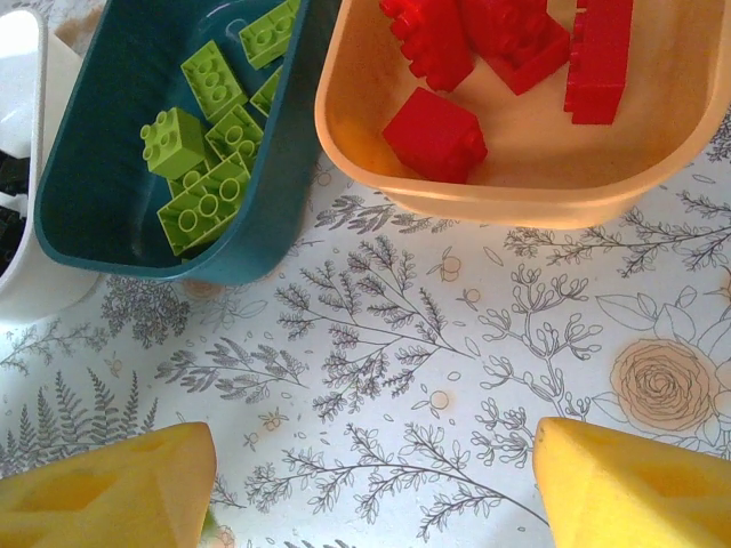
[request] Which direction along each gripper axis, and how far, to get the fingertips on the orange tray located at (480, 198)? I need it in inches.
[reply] 1.7 to the right, 1.0 up and 3.8 forward
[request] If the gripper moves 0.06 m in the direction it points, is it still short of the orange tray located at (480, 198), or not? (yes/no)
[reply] Yes
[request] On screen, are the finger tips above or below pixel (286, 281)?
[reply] Below
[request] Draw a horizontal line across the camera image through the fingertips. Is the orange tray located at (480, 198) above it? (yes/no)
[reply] Yes
